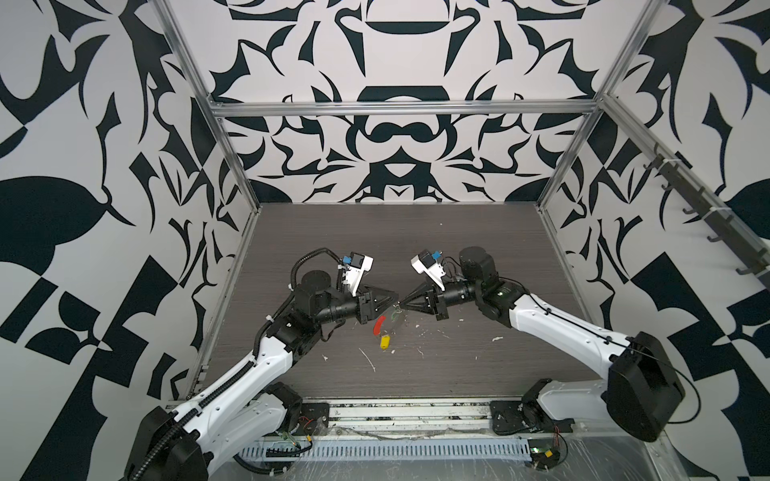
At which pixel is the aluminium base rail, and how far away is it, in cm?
(344, 414), 76.6 cm
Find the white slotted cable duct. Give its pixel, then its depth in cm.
(317, 450), 71.2 cm
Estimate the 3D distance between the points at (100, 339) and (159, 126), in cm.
50.7
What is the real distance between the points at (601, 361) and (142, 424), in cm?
65.0
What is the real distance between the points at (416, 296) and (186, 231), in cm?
68.0
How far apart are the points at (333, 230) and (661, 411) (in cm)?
100.4
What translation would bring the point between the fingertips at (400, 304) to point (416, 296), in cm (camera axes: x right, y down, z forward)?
3.6, -2.5, -2.1
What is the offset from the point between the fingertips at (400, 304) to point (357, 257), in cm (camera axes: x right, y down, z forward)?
-9.5, -11.4, -4.9
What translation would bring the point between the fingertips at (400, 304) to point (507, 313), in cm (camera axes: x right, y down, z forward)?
20.0, -1.1, -11.9
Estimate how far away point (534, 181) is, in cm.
119.4
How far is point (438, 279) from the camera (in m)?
0.679
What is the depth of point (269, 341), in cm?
54.7
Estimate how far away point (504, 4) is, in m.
0.761
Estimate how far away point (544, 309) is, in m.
0.548
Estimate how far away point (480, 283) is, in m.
0.620
